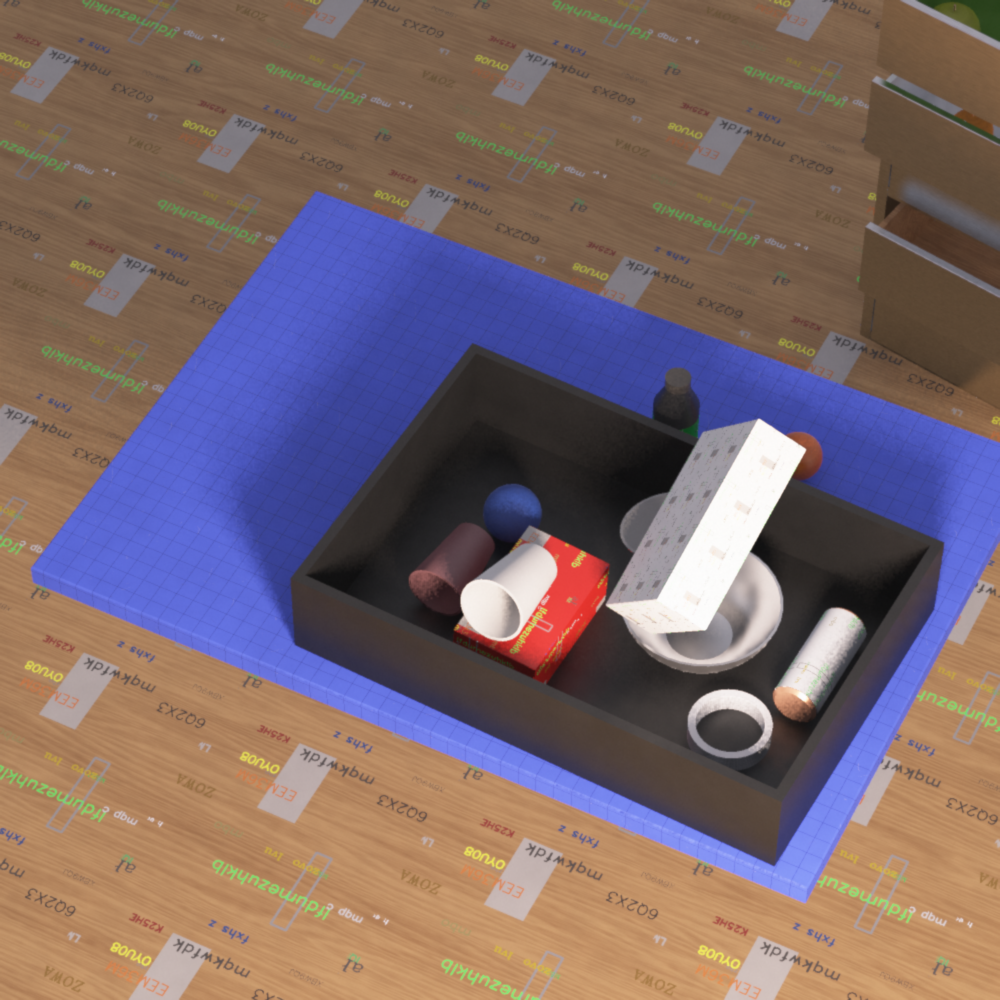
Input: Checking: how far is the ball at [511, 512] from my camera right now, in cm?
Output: 403
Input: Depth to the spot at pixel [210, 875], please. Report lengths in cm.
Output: 467
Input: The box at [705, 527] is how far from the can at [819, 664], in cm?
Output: 26
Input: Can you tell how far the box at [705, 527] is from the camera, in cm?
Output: 374
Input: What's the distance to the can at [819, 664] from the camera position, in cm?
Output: 390
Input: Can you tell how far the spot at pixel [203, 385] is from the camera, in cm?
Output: 423
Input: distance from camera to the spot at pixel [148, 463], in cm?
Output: 415
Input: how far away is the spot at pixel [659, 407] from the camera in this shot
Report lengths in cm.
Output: 406
